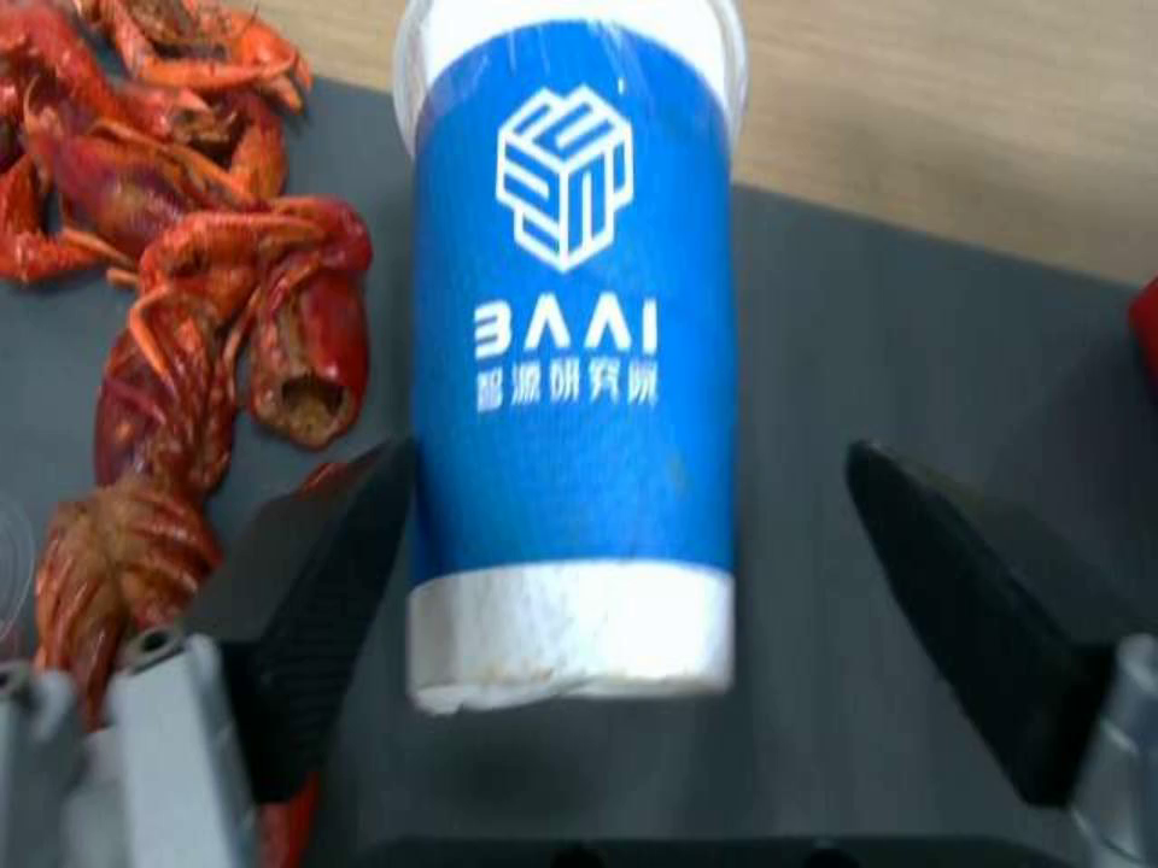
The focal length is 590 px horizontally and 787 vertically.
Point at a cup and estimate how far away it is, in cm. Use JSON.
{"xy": [568, 124], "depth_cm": 11.8}
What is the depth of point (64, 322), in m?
0.169
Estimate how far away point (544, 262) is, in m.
0.115
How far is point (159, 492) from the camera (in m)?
0.127
